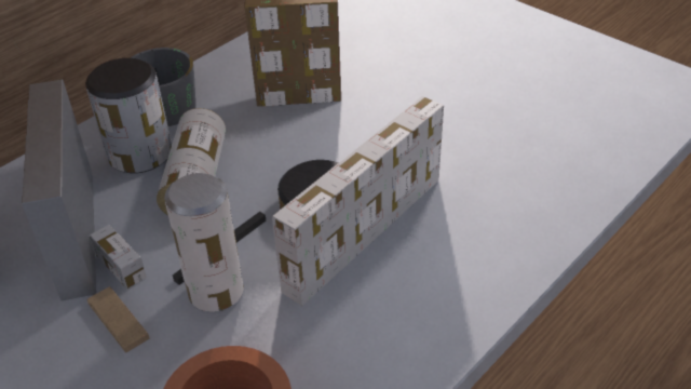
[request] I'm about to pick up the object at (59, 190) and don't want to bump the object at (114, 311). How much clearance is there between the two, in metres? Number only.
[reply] 0.007
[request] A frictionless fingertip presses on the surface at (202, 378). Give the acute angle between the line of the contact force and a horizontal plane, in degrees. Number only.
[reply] 0
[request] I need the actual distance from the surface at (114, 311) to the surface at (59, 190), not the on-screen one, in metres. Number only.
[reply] 0.129
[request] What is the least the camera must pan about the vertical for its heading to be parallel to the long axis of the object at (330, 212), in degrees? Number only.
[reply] 41
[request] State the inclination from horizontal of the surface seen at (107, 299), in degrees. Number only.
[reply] 0
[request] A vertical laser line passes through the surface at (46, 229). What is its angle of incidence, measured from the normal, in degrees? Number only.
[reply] 90
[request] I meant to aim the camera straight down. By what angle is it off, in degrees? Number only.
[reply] 47
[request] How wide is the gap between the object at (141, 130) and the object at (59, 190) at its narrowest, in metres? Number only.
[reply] 0.021
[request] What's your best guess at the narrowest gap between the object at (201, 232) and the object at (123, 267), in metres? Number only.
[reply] 0.047
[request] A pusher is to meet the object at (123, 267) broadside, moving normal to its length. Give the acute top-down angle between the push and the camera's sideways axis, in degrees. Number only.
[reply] 40
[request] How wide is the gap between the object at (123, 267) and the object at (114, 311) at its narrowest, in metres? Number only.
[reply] 0.012
